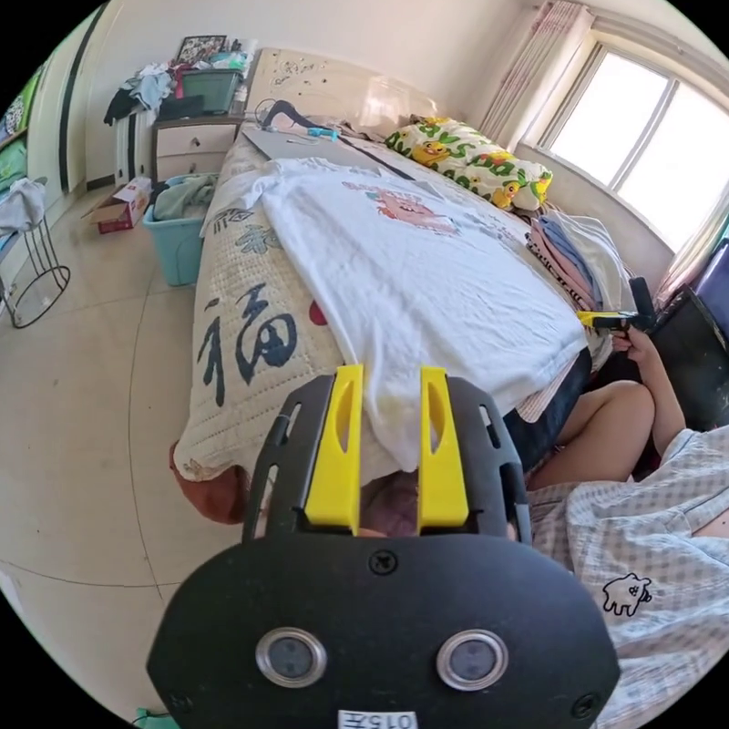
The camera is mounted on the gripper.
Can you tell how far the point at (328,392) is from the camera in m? 0.10
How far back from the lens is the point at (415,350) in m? 0.22
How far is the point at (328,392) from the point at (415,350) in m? 0.14
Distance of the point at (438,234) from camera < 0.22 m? No.
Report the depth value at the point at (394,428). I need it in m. 0.18
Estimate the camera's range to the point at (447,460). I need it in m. 0.07
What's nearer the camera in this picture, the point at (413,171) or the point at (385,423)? point at (385,423)
